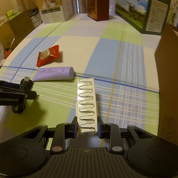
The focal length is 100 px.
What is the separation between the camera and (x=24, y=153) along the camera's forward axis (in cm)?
4.3

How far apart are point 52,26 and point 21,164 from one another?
0.511 m

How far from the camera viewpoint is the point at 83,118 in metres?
0.123

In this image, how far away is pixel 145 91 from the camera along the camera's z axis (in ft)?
0.642

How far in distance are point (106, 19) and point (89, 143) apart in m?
0.481

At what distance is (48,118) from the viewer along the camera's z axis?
6.99 inches

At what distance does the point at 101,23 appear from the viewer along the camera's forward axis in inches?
14.61

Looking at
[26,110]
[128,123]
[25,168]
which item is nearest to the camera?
[25,168]

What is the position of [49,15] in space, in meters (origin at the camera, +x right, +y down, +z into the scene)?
(-0.185, -0.361, 0.377)

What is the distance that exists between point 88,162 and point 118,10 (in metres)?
0.600

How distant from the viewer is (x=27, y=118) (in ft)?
0.584

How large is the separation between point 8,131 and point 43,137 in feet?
0.582

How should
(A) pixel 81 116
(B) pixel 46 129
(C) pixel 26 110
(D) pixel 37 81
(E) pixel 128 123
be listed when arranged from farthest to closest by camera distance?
(D) pixel 37 81 > (C) pixel 26 110 > (E) pixel 128 123 > (A) pixel 81 116 > (B) pixel 46 129

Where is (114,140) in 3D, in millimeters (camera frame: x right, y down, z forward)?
(19, 37, 66)

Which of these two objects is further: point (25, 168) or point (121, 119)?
point (121, 119)

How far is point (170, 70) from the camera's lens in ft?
0.494

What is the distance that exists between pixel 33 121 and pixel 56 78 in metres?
0.103

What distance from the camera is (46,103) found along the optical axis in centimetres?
19.5

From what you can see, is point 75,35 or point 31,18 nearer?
point 75,35

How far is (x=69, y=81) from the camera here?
219mm

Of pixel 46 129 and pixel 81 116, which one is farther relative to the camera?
pixel 81 116

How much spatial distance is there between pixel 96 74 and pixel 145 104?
123mm

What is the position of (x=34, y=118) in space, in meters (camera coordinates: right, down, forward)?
(-0.109, 0.057, 0.178)
